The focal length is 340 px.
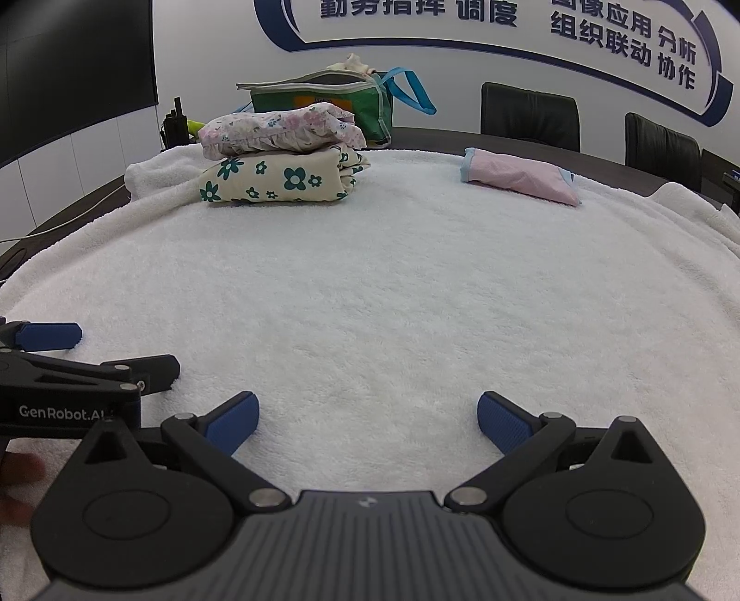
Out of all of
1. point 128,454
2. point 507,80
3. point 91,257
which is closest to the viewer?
point 128,454

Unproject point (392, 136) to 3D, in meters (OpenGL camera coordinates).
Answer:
(0.054, 0.415, -0.727)

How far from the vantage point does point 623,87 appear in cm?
163.0

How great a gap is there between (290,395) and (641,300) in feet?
0.89

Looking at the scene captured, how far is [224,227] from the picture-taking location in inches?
12.56

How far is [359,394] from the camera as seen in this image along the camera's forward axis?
16.0 centimetres

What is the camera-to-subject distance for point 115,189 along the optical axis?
547mm

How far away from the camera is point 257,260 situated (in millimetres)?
264

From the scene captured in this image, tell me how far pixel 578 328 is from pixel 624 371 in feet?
0.14

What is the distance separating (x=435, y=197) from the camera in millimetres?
375

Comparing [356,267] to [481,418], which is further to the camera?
[356,267]

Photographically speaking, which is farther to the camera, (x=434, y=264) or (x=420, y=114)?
(x=420, y=114)

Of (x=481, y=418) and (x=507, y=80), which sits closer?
(x=481, y=418)

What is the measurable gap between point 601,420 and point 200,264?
30.1 cm

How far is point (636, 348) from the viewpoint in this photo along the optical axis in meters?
0.18

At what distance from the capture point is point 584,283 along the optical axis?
23.7cm

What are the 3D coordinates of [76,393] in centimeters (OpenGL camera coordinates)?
(-9.7, -2.6, -8.2)

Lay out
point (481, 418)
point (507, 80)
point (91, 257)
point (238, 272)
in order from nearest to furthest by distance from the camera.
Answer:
point (481, 418) < point (238, 272) < point (91, 257) < point (507, 80)

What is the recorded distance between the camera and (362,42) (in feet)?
6.21

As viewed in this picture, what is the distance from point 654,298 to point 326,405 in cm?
27.4

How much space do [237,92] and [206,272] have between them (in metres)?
2.75

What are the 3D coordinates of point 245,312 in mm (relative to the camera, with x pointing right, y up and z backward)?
(-79, 1, -211)
